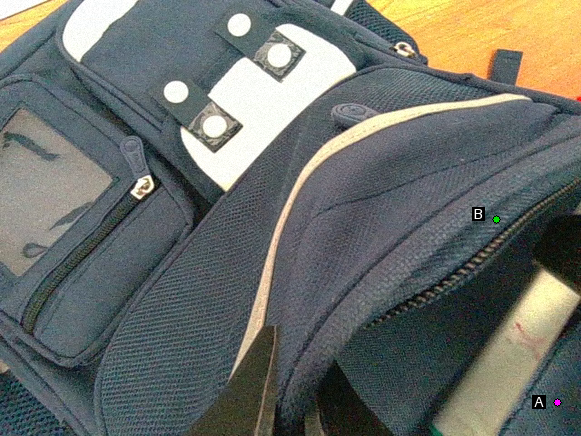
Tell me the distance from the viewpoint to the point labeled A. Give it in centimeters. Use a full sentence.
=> From the lens, the point labeled A is about 13.7 centimetres away.
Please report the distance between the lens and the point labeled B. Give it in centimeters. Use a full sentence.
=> From the lens, the point labeled B is about 8.3 centimetres away.
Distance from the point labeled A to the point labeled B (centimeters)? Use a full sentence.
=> The real-world distance between the point labeled B and the point labeled A is approximately 10.6 centimetres.
